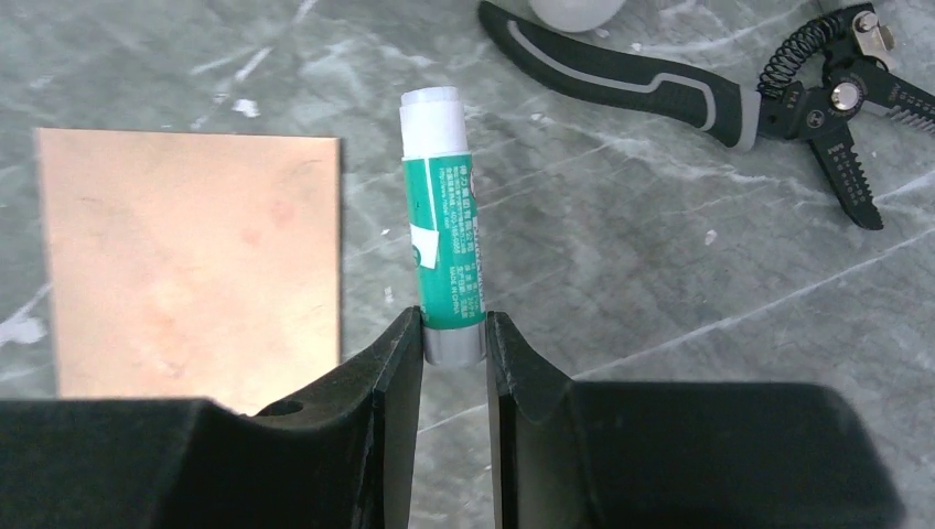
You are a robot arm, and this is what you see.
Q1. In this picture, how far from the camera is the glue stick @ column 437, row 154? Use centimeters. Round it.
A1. It's about 13 centimetres away.

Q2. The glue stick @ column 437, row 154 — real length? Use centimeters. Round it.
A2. 8 centimetres or so.

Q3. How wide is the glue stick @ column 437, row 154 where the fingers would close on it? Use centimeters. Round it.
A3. Somewhere near 2 centimetres.

